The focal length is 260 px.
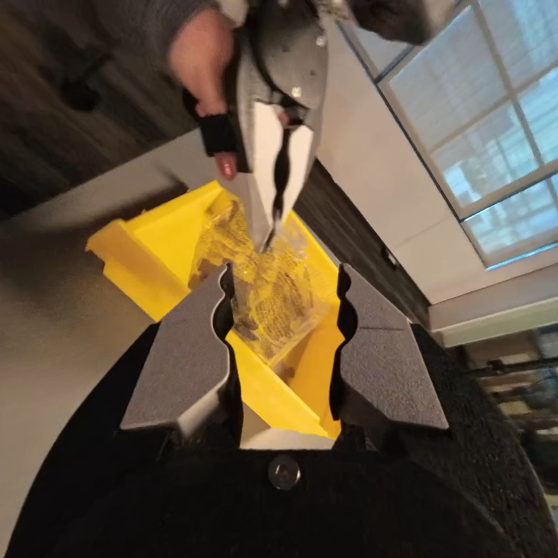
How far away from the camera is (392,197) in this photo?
2.62 metres

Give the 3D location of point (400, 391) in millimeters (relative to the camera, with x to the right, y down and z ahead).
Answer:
(32, 30, 67)

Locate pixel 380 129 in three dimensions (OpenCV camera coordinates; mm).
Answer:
(892, -1287, 2305)

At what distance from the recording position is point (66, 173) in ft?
3.22

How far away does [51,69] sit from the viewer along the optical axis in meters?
1.12

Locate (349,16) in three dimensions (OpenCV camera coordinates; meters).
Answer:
(0.042, -0.152, 0.158)

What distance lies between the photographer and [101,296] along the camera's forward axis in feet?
0.86

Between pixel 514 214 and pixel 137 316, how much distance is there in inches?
132.20

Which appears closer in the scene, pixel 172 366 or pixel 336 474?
pixel 336 474

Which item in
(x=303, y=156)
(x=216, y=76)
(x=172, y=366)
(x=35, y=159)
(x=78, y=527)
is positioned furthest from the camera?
(x=35, y=159)

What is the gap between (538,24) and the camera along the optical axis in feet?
5.80

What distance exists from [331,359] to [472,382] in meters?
0.31

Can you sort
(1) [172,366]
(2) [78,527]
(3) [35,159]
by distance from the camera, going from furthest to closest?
(3) [35,159] → (1) [172,366] → (2) [78,527]

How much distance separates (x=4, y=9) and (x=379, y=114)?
2249 millimetres

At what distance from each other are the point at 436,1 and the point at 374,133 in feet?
8.56

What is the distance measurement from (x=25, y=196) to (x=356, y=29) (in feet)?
7.84

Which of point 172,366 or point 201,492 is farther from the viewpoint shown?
point 172,366

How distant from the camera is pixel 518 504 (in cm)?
4.6

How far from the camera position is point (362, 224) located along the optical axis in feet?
9.36

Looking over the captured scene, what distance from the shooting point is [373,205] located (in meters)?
2.72

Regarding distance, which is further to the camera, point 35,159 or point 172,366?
point 35,159

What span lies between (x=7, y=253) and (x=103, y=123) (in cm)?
125.4

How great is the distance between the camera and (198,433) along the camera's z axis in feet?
0.21
